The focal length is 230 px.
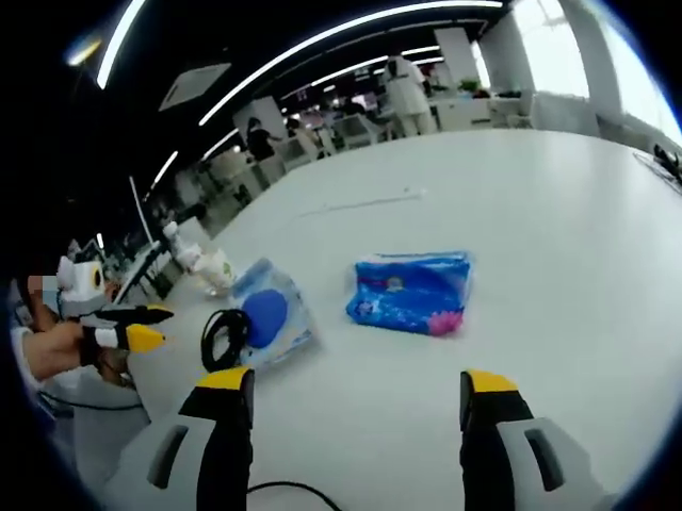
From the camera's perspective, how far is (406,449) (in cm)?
12.8

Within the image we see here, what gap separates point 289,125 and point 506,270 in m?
3.012

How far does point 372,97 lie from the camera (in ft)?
8.172

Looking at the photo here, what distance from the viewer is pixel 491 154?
47.0 cm

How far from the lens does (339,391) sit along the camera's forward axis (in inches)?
7.45

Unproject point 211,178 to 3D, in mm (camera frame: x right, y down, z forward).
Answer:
(-3078, -1908, 3986)

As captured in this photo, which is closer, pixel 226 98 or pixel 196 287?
pixel 196 287

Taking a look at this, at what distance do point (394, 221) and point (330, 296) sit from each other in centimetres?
17.3

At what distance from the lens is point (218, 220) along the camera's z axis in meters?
3.809

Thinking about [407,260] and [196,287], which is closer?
[407,260]

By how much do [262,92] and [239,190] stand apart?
6.680 feet

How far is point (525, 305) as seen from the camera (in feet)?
0.579

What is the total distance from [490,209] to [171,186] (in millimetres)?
5398

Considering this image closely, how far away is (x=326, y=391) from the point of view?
19.3cm

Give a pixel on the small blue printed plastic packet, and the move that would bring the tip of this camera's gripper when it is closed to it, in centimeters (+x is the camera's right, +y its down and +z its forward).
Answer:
[409,290], offset (5.1, -2.8, 11.0)

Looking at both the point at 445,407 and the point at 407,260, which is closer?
the point at 445,407

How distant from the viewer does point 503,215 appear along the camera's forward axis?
286 mm

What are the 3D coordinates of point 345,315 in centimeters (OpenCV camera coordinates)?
(-0.7, 5.9, 25.9)
